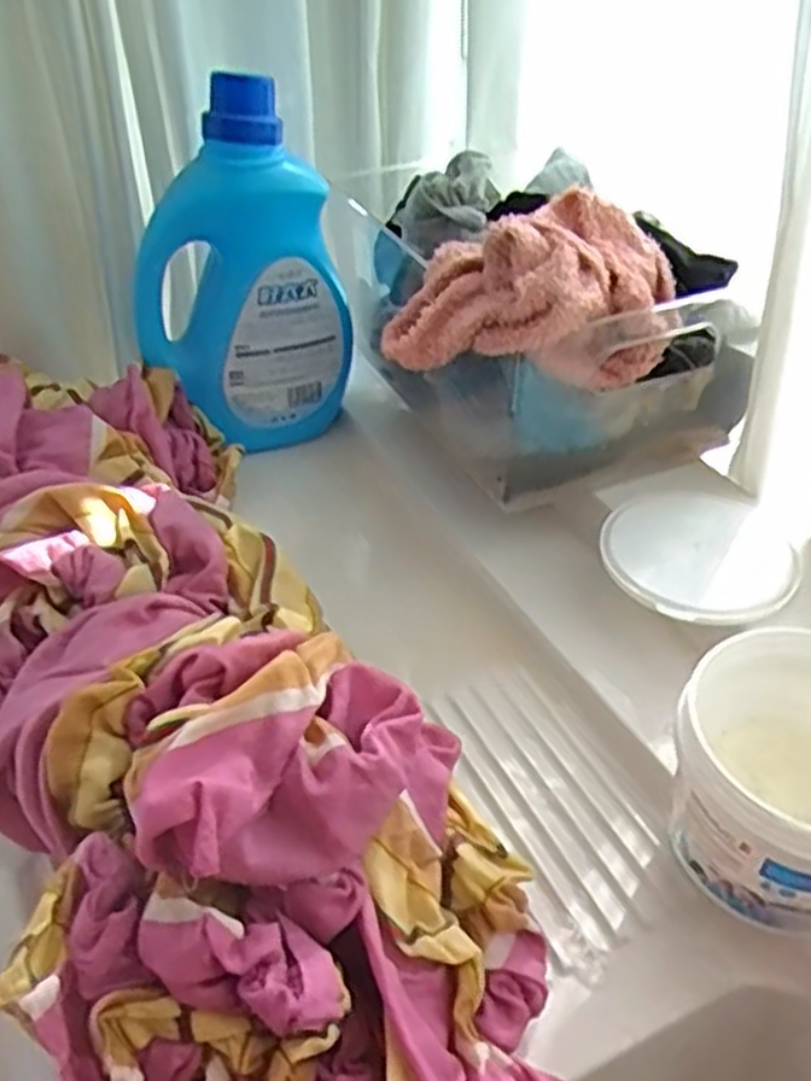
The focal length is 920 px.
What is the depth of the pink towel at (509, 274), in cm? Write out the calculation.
Opposite edges: (380, 347), (663, 347)
Real size ≈ 17.7 cm
Size in the image = 663 − 380 = 283 px
Depth = focal length × real size / size in the image = 920 × 17.7 / 283 = 57.5 cm
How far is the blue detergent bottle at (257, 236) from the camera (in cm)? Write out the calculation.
Opposite edges: (212, 73), (276, 450)
Real size ≈ 29.9 cm
Size in the image = √((276 − 212)² + (450 − 73)²) = 382 px
Depth = focal length × real size / size in the image = 920 × 29.9 / 382 = 72.0 cm
